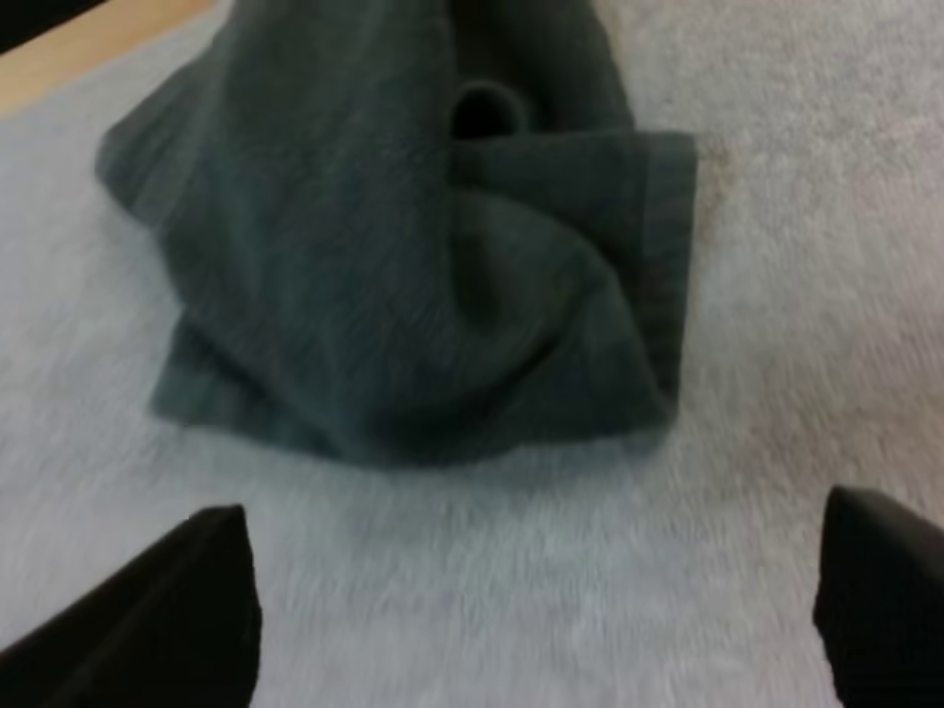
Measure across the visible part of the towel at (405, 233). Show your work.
Real size ≈ 17.5 cm
Endpoints: (154, 233), (689, 233)
Apparent size = 689 - 154 = 535 px
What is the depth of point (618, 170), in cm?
25.6
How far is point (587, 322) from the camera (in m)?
0.245
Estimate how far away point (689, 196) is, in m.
0.258
